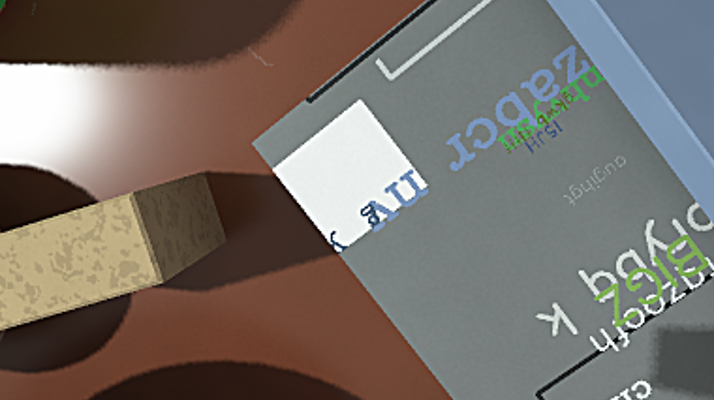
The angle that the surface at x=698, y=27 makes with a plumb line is 56 deg.
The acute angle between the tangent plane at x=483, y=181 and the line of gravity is 90 deg.
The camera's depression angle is 81 deg.
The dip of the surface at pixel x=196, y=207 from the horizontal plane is 90 deg.
